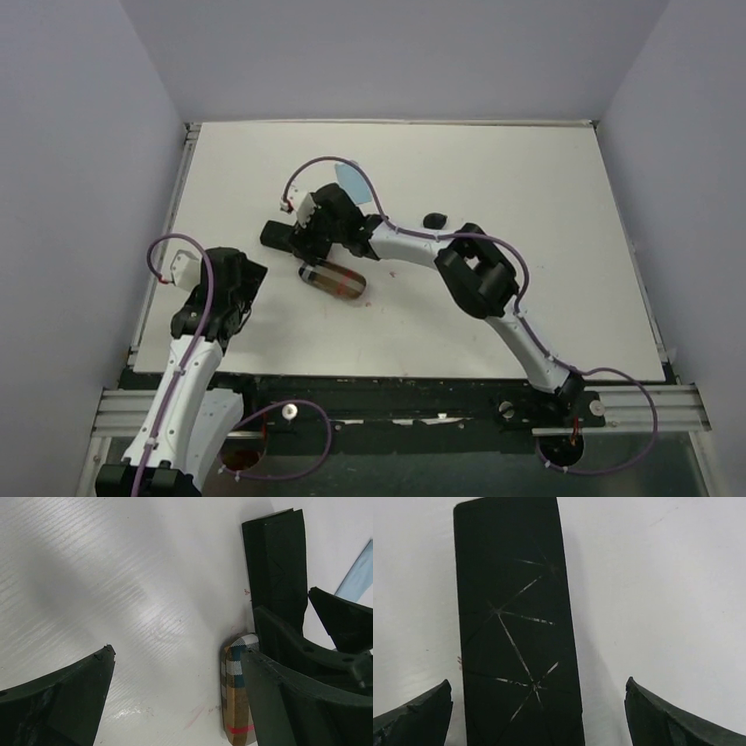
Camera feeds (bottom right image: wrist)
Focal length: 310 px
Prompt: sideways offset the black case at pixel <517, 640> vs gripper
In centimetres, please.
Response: left: 0.8 centimeters

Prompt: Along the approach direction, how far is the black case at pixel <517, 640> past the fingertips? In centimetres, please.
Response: 0.9 centimeters

